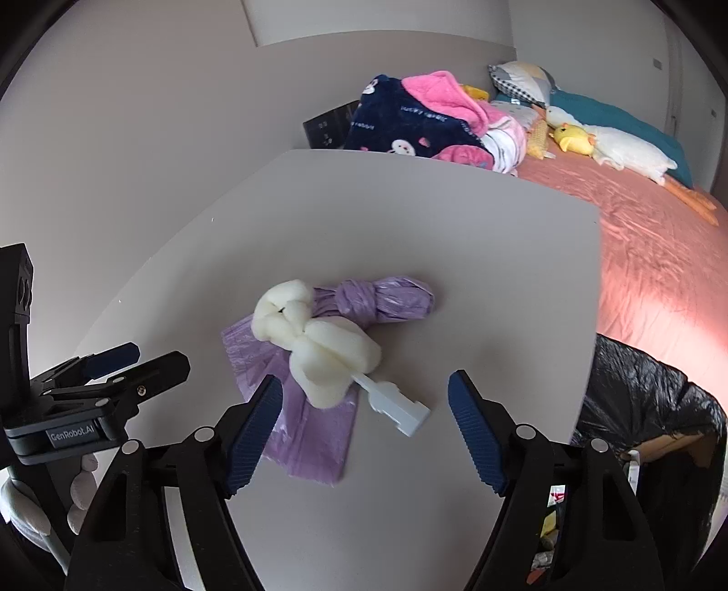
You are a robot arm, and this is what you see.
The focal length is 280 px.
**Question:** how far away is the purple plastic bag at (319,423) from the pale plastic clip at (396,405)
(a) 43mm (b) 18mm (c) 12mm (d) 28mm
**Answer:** a

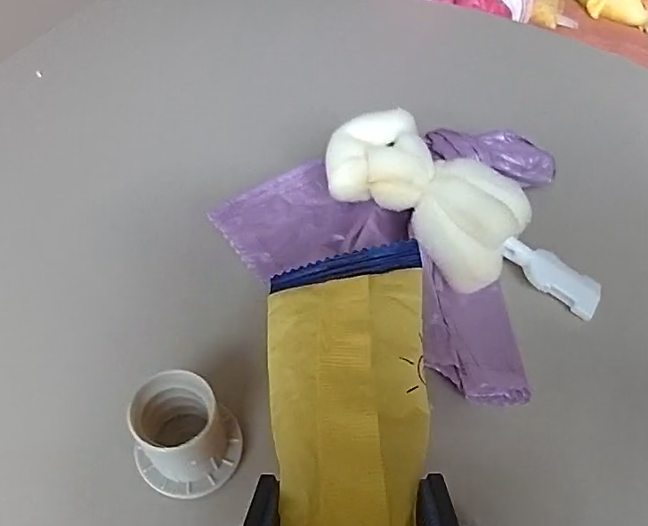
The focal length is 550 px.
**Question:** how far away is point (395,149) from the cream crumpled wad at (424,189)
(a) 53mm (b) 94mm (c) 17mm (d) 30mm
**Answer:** c

